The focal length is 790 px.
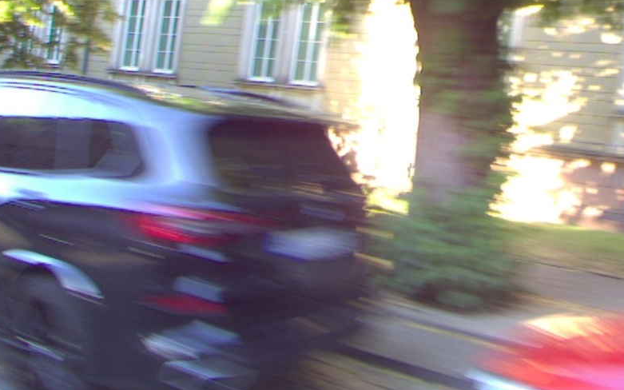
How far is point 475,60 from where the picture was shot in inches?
286

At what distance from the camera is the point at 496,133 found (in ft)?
24.9

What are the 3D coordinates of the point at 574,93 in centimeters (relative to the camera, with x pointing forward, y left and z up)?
(1911, -659, 245)

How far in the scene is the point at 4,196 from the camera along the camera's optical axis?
176 inches

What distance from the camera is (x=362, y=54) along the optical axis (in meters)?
23.1

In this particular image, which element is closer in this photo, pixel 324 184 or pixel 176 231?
pixel 176 231

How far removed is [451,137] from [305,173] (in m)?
3.53

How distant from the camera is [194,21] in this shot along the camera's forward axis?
1077 inches

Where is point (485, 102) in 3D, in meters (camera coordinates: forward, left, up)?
(7.35, -1.65, 0.84)

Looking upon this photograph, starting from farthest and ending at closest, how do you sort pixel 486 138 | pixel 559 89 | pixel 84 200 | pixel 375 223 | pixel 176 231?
pixel 559 89 → pixel 486 138 → pixel 375 223 → pixel 84 200 → pixel 176 231

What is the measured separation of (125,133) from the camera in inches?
156

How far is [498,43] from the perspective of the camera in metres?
7.49

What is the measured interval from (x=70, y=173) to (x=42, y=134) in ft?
1.26

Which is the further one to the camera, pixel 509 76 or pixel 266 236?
pixel 509 76

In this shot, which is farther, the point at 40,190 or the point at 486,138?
the point at 486,138

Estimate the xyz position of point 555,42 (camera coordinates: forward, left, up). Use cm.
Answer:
(1946, -623, 375)

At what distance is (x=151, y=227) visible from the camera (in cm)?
385

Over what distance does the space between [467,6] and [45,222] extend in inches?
157

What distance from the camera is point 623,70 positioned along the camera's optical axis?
18.3m

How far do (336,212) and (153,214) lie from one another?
1045mm

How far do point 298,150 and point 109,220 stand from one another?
104 cm

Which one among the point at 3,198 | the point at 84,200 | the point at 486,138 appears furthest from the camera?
the point at 486,138

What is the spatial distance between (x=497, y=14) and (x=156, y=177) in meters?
4.63
